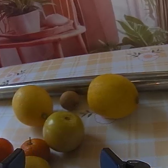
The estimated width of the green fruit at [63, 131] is 0.047 m.
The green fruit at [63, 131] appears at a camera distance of 0.214 m.
